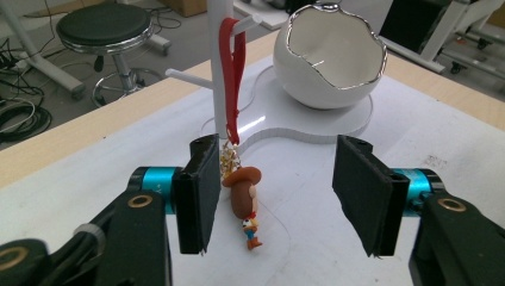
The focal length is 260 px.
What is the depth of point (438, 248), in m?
0.059
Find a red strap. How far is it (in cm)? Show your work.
Location: (232, 60)
Edge pixels: (232, 18), (232, 142)
Span in the image = 142 - 18 = 124 px
Real span ≈ 10.3 cm
Depth = focal length * real span / span in the image = 260 * 10.3 / 124 = 21.6 cm
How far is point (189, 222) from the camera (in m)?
0.077
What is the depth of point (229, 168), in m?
0.250
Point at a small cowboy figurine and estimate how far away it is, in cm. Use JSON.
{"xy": [244, 178], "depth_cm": 23.9}
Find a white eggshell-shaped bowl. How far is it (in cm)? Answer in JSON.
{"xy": [330, 54], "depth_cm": 35.8}
